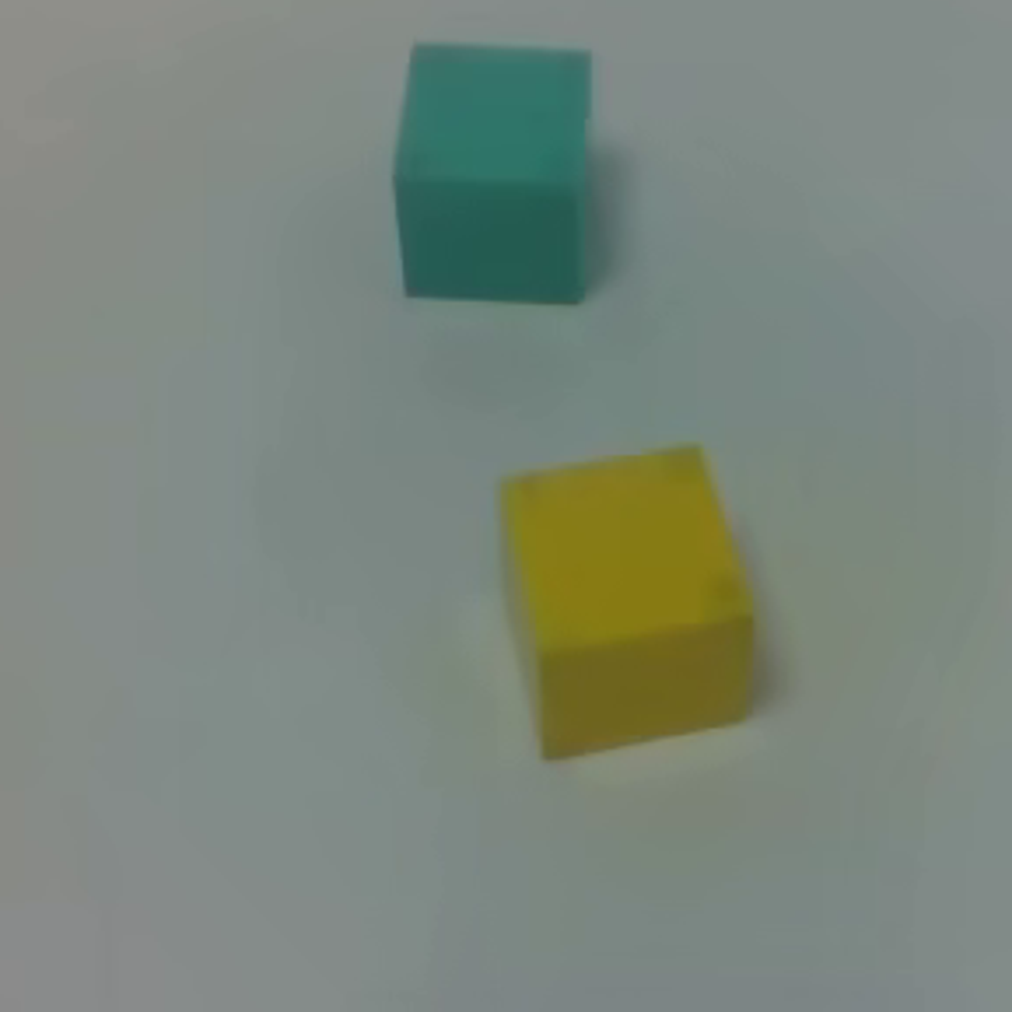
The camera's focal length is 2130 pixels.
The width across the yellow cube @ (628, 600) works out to 0.044 m.
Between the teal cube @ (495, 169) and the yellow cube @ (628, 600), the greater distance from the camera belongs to the teal cube.
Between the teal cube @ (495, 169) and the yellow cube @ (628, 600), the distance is 0.122 m.
